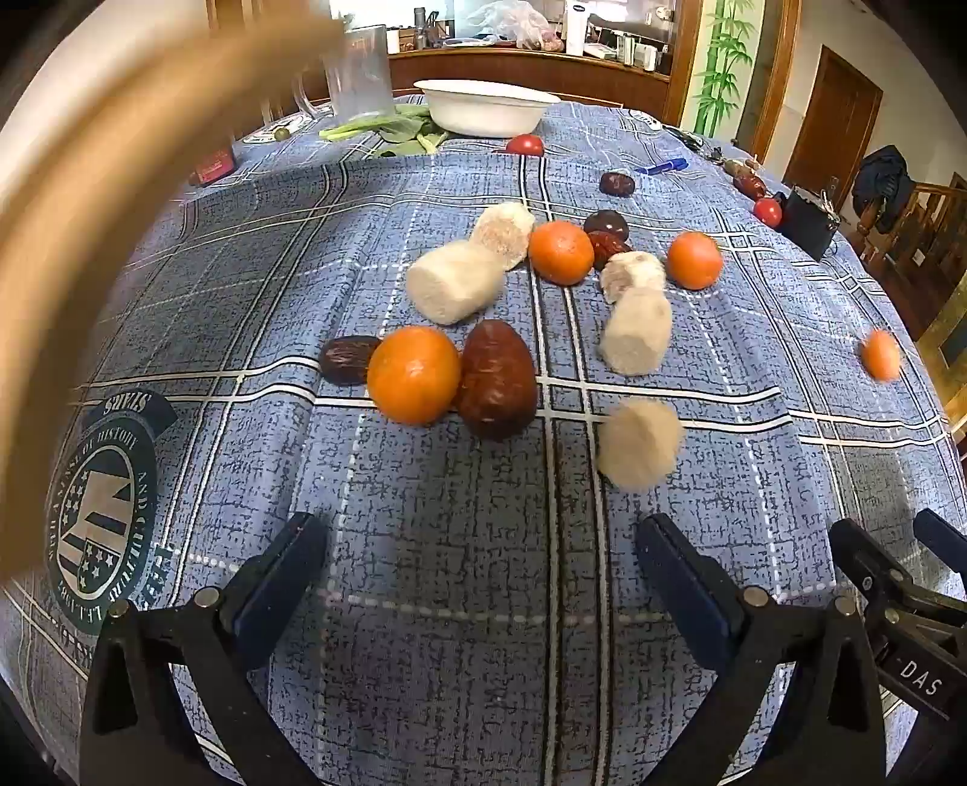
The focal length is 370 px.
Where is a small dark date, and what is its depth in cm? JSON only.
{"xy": [344, 361], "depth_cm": 13.4}
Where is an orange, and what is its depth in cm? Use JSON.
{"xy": [414, 369], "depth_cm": 11.5}
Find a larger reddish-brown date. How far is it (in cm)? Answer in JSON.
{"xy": [498, 383], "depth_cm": 11.6}
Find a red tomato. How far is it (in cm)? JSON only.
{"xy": [525, 146], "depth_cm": 25.5}
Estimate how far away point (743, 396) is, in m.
0.140
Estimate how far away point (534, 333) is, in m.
0.157
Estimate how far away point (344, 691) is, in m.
0.081
